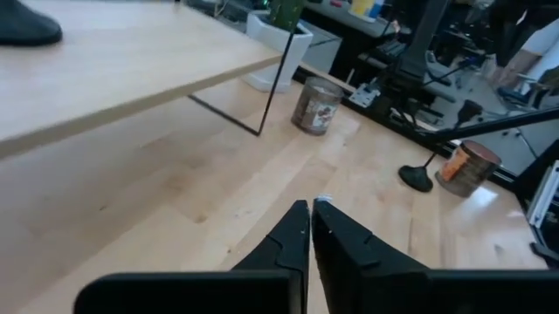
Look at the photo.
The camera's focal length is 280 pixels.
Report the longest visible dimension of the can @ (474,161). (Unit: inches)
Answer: Roughly 4.2 inches
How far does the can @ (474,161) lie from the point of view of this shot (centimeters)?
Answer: Roughly 51.5 centimeters
